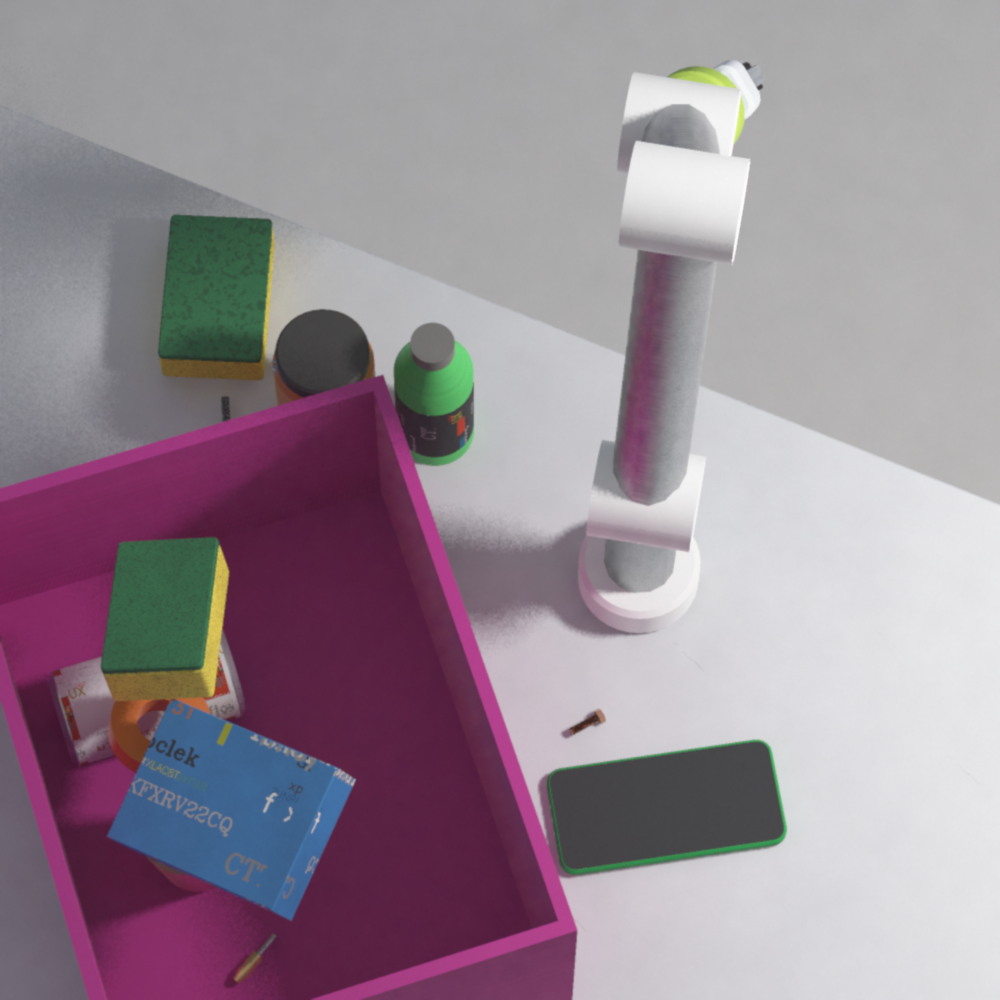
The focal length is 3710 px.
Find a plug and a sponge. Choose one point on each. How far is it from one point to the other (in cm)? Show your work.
Plug: pixel (252, 961), depth ≈ 245.9 cm
Sponge: pixel (216, 297), depth ≈ 262.2 cm
Difference across the image ≈ 45.0 cm
Depth difference = 262.2 − 245.9 = 16.3 cm
Straight-line distance = √(difference across the image² + depth difference²) = √(45.0² + 16.3²) = 47.9 cm
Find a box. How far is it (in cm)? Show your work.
Location: (231, 808)
Edges: (139, 766), (323, 848)
Apparent size = √((323 − 139)² + (848 − 766)²) = 201 px
Real size ≈ 13.2 cm
Depth = focal length × real size ÷ apparent size = 3710 × 13.2 ÷ 201 = 243.6 cm
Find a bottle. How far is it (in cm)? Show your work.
Location: (435, 395)
Edges: (395, 394), (473, 394)
Apparent size = 473 − 395 = 78 px
Real size ≈ 5.3 cm
Depth = focal length × real size ÷ apparent size = 3710 × 5.3 ÷ 78 = 252.1 cm
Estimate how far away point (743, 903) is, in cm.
248.7
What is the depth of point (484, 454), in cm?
261.5
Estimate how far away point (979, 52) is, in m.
3.554
